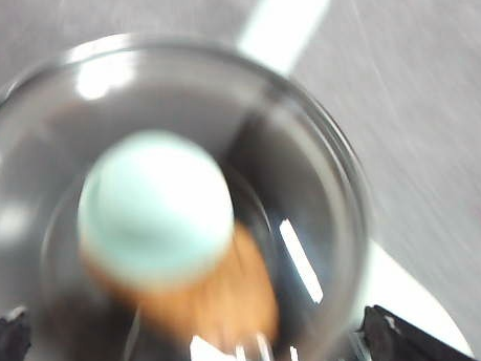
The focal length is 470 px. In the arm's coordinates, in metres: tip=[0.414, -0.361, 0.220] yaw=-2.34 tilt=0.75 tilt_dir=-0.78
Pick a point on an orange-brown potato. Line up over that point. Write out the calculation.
Orange-brown potato: pixel (226, 296)
Where the gripper would land: (200, 347)
Error right in the picture ≈ 0.010 m
Error up in the picture ≈ 0.017 m
Picture right, in the arm's axes = (cos(yaw), sin(yaw)) = (cos(-2.34), sin(-2.34)) = (-0.696, -0.718)
Picture up, in the arm's axes = (-sin(yaw), cos(yaw)) = (0.718, -0.696)
Move = error right × picture right + error up × picture up = 0.010 × (-0.696, -0.718) + 0.017 × (0.718, -0.696) = (0.005, -0.019) m
Goal = tip + move = (0.414, -0.361) + (0.005, -0.019) = (0.419, -0.380) m
Distance to move = √(0.005² + (-0.019)²) = 0.01965 m
Lined up before moving (within 0.02 m)? 0.01965 < 0.02, so yes
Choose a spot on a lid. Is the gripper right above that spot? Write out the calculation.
Lid: pixel (13, 197)
Where the gripper would land: (200, 347)
Error right in the picture ≈ -0.075 m
Error up in the picture ≈ 0.058 m
Picture right, in the arm's axes = (cos(yaw), sin(yaw)) = (cos(-2.34), sin(-2.34)) = (-0.696, -0.718)
Picture up, in the arm's axes = (-sin(yaw), cos(yaw)) = (0.718, -0.696)
Move = error right × picture right + error up × picture up = -0.075 × (-0.696, -0.718) + 0.058 × (0.718, -0.696) = (0.094, 0.013) m
Goal = tip + move = (0.414, -0.361) + (0.094, 0.013) = (0.508, -0.348) m
Distance to move = √(0.094² + 0.013²) = 0.095 m
Lined up (within 0.02 m)? 0.095 ≥ 0.02, so no
